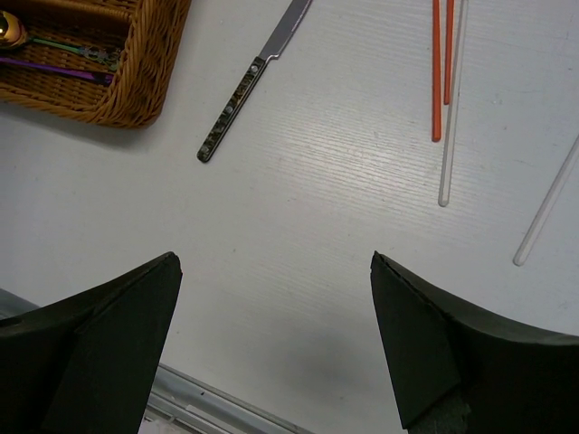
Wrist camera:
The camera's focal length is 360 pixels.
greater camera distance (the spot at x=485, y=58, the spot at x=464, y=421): The spot at x=485, y=58.
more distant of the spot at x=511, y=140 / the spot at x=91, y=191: The spot at x=91, y=191.
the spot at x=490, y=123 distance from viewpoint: 30.2cm.
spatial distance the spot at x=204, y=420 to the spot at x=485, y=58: 42.6cm.
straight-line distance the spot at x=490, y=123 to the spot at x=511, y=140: 2.2cm.
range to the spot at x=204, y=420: 34.7cm.
